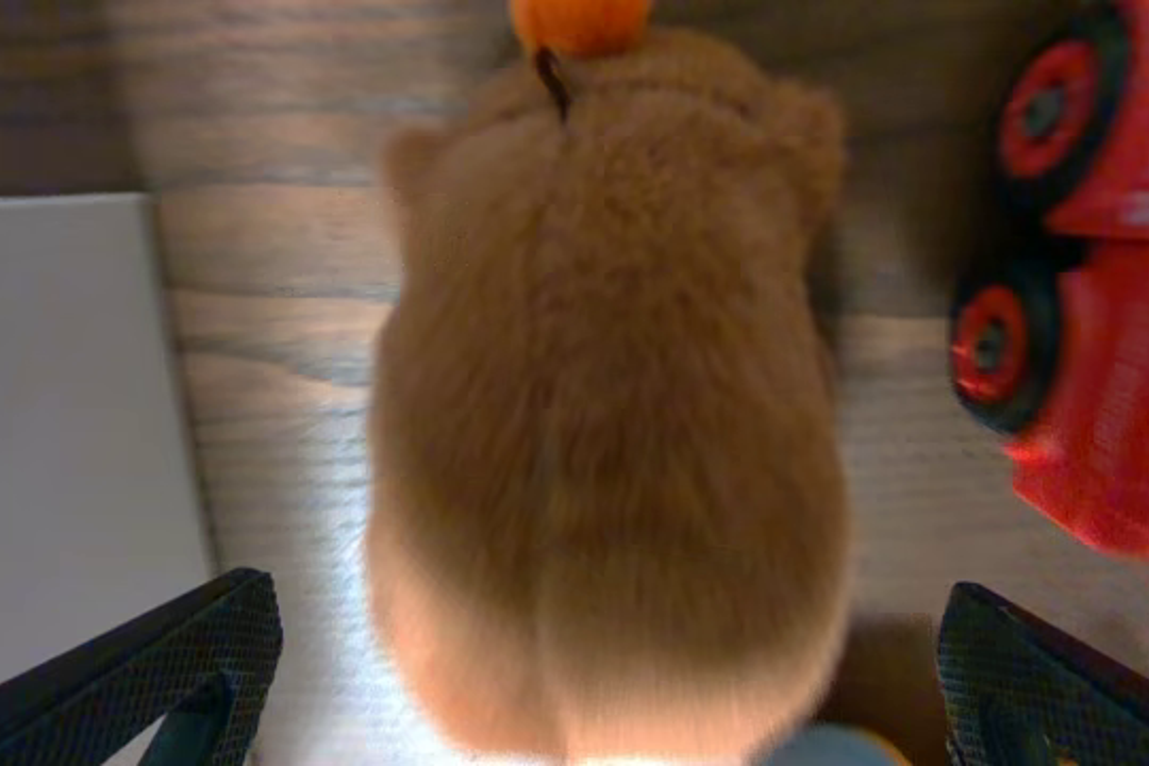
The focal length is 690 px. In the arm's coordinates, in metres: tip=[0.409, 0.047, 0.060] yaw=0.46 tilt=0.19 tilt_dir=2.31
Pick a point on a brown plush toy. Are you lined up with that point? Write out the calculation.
Brown plush toy: at (611, 524)
Going straight down, the gripper lands at: (596, 633)
Error right in the image: about 0.002 m
Error up in the image: about 0.020 m
Image right, in the arm's axes = (cos(yaw), sin(yaw)) = (cos(0.46), sin(0.46)) = (0.896, 0.444)
Image up, in the arm's axes = (-sin(yaw), cos(yaw)) = (-0.444, 0.896)
Move = error right * image right + error up * image up = 0.002 * (0.896, 0.444) + 0.020 * (-0.444, 0.896) = (-0.007, 0.019) m
Target = tip + move = (0.409, 0.047) + (-0.007, 0.019) = (0.402, 0.066) m
Length of the move = sqrt((-0.007)^2 + 0.019^2) = 0.02025 m
Lined up (within 0.02 m)? 0.02025 >= 0.02, so no
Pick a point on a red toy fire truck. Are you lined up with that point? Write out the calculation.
Red toy fire truck: at (1118, 341)
Going straight down, the gripper lands at: (596, 633)
Error right in the image: about 0.079 m
Error up in the image: about 0.037 m
Image right, in the arm's axes = (cos(yaw), sin(yaw)) = (cos(0.46), sin(0.46)) = (0.896, 0.444)
Image up, in the arm's axes = (-sin(yaw), cos(yaw)) = (-0.444, 0.896)
Move = error right * image right + error up * image up = 0.079 * (0.896, 0.444) + 0.037 * (-0.444, 0.896) = (0.054, 0.068) m
Target = tip + move = (0.409, 0.047) + (0.054, 0.068) = (0.463, 0.115) m
Length of the move = sqrt(0.054^2 + 0.068^2) = 0.087 m
Lined up (within 0.02 m)? 0.087 >= 0.02, so no
